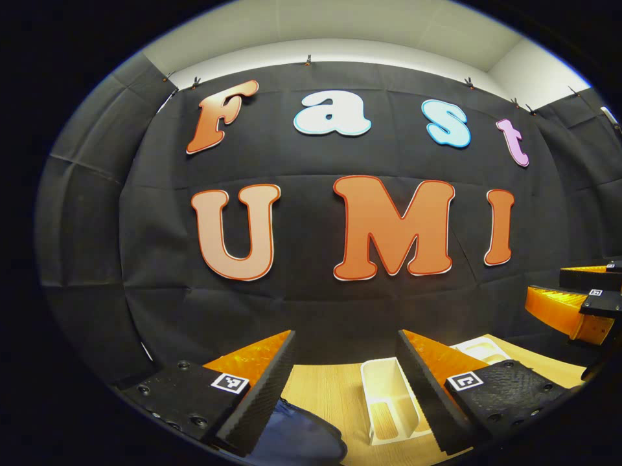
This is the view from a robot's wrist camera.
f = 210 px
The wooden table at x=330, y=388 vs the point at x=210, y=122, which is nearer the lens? the wooden table at x=330, y=388
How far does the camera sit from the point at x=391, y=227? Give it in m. 0.535 m
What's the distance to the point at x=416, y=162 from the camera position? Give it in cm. 53.6 cm
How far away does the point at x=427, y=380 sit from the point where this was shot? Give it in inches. 2.2 in
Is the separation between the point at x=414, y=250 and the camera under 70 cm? yes
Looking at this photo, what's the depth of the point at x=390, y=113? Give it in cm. 53.6 cm
